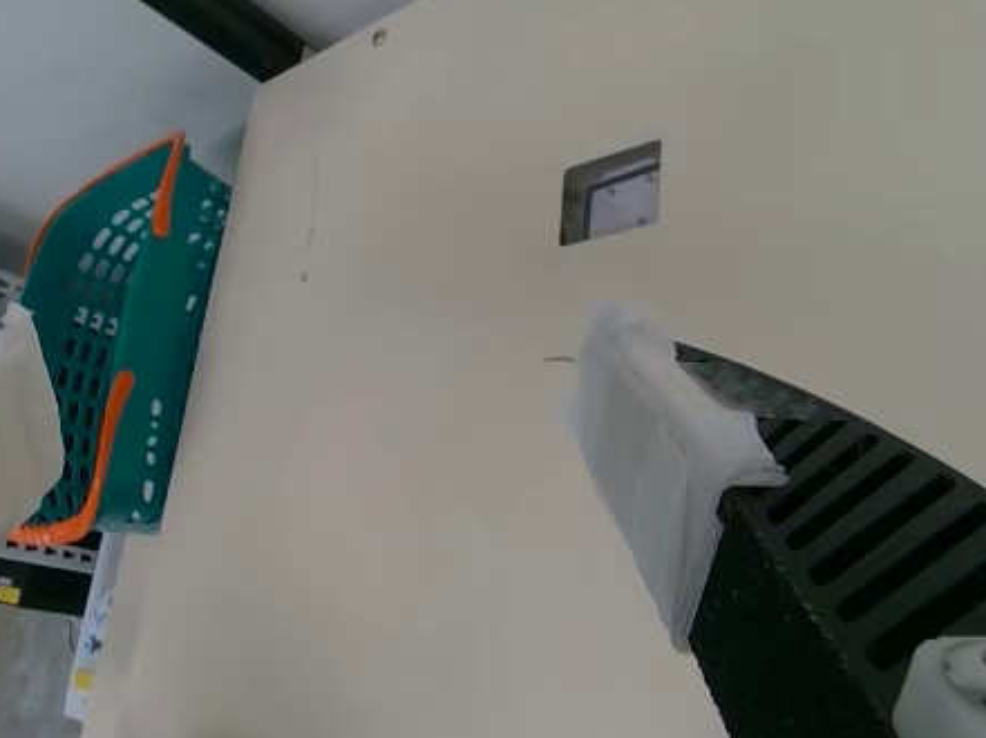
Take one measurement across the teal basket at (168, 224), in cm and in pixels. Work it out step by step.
True size ≈ 37.7 cm
Edges: (63, 542), (146, 150)
Size in the image = √((146 − 63)² + (542 − 150)²) = 401 px
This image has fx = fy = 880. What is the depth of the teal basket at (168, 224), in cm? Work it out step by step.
Depth = focal length × true size ÷ size in the image = 880 × 37.7 ÷ 401 = 82.7 cm
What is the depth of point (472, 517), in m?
0.49
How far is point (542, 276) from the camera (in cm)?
50.4
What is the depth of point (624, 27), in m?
0.51
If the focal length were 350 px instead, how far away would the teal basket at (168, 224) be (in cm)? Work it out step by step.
Depth = focal length × true size ÷ size in the image = 350 × 37.7 ÷ 401 = 32.9 cm
